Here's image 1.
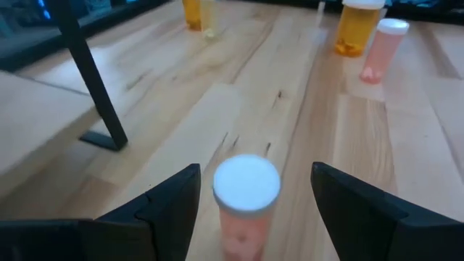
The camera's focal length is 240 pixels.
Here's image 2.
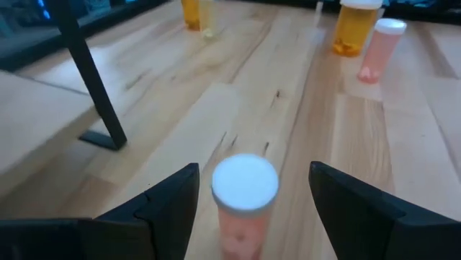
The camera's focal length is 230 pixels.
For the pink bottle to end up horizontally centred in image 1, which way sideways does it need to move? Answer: left
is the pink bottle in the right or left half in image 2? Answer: right
